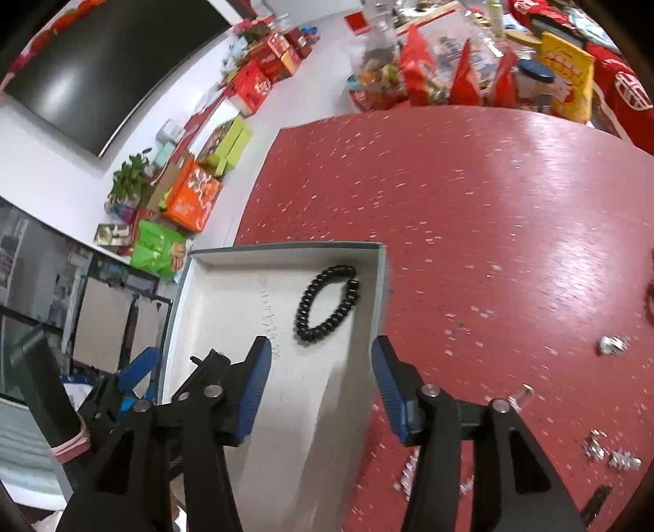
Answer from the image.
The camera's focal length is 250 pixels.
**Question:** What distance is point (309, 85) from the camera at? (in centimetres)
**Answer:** 144.5 cm

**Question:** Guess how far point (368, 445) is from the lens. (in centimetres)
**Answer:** 15.0 cm

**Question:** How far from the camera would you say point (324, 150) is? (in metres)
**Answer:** 0.266 m

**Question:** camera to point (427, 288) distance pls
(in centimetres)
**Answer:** 17.1 cm

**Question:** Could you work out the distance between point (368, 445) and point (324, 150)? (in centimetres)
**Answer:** 29.4 cm

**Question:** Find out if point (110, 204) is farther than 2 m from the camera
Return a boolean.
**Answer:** False

